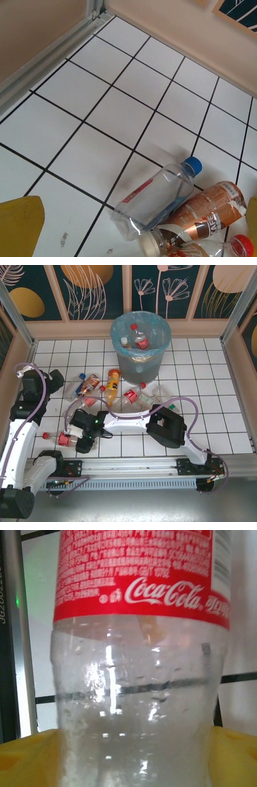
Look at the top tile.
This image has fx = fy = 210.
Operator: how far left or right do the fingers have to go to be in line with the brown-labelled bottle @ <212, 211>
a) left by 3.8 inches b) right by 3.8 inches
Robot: b
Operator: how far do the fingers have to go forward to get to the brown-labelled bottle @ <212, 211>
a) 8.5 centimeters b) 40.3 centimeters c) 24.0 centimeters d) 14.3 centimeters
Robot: d
